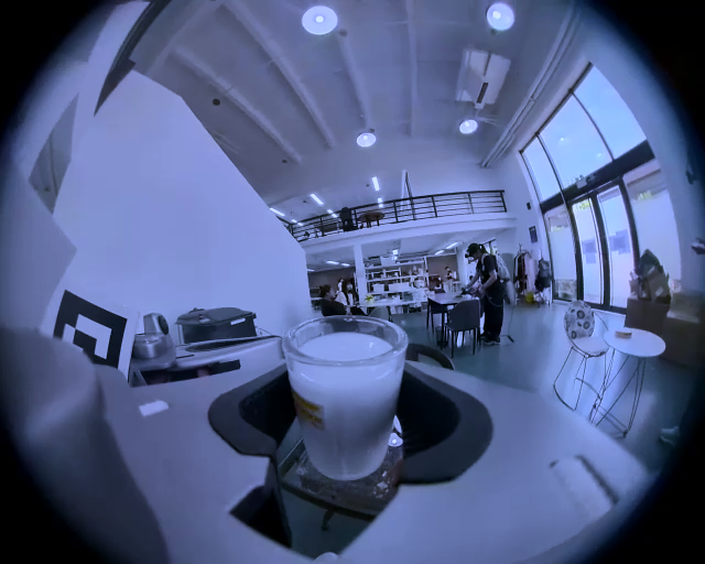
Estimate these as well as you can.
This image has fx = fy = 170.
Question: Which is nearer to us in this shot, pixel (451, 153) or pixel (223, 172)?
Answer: Pixel (223, 172).

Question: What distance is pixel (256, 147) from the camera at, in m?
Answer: 3.74 metres.

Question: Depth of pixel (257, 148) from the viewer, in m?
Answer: 3.79 metres.

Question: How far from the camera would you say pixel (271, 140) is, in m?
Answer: 3.68 metres.

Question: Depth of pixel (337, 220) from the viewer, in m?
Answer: 5.55 metres.

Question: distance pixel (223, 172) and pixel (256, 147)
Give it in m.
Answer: 3.60 metres.

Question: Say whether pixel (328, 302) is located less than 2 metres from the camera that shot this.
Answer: No.

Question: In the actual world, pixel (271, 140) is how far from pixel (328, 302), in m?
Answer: 4.96 metres.

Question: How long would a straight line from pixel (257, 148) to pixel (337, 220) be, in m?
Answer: 3.50 metres.

